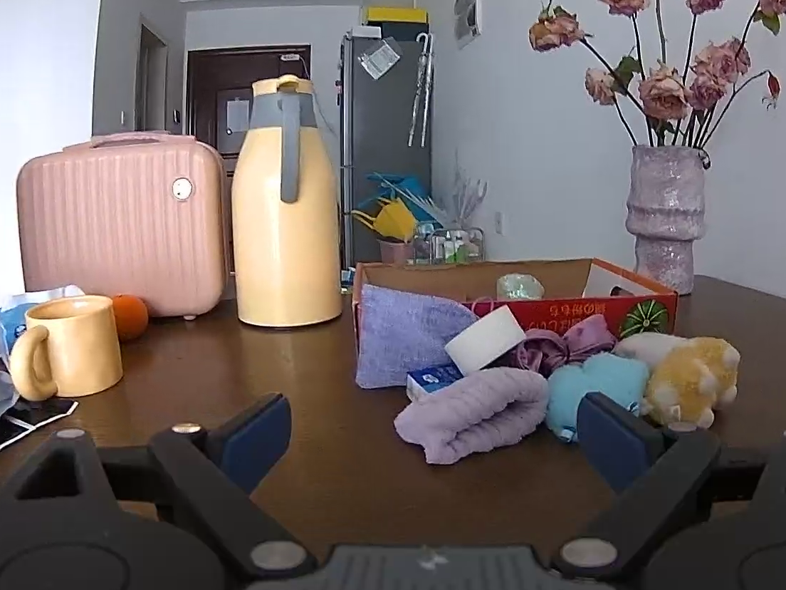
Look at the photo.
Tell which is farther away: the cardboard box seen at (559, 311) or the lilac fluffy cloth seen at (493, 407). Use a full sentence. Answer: For the cardboard box seen at (559, 311) versus the lilac fluffy cloth seen at (493, 407), the deeper object is the cardboard box.
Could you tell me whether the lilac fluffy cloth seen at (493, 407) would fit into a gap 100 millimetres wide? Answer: yes
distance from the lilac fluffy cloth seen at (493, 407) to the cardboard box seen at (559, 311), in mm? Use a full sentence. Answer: The direct distance between the lilac fluffy cloth seen at (493, 407) and the cardboard box seen at (559, 311) works out to 175 millimetres.
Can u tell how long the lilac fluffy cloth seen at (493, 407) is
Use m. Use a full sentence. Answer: Physically, the lilac fluffy cloth seen at (493, 407) is about 0.11 metres in length.
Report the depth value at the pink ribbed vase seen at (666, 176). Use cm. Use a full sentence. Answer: The pink ribbed vase seen at (666, 176) has a depth from the camera of 77 centimetres.
